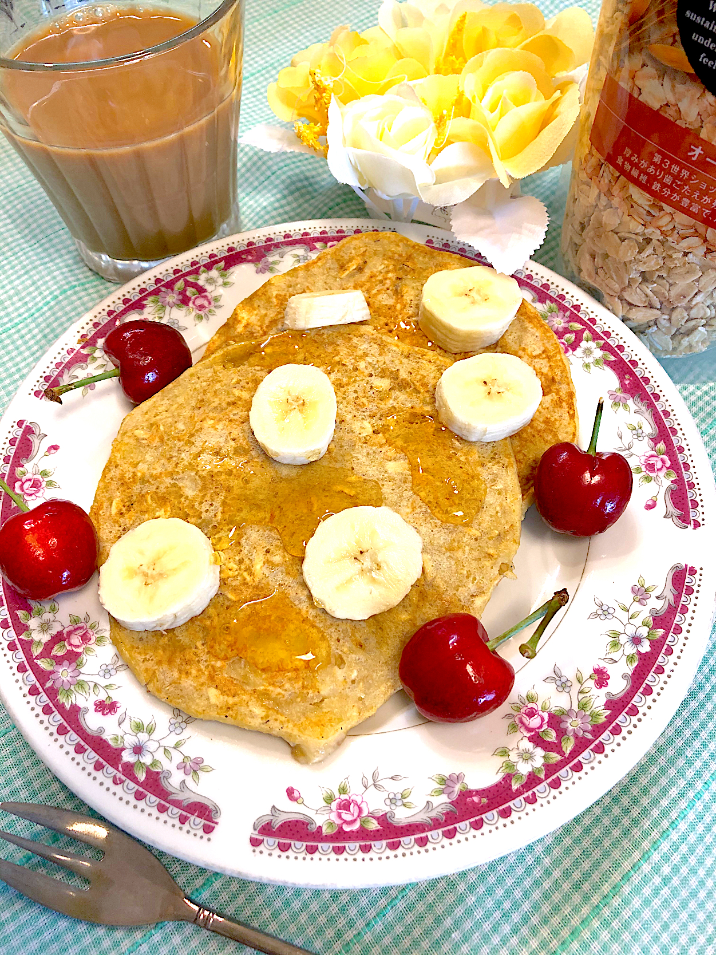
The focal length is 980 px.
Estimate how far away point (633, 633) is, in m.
0.28
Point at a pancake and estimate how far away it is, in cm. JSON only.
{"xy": [281, 513], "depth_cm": 28.6}
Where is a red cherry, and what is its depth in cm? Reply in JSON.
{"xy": [465, 665], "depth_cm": 25.4}
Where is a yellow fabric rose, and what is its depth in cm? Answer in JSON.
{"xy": [339, 74], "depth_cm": 35.4}
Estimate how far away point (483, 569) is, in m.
0.28
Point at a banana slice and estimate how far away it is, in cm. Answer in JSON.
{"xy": [158, 575], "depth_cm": 27.0}
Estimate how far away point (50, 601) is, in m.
0.28
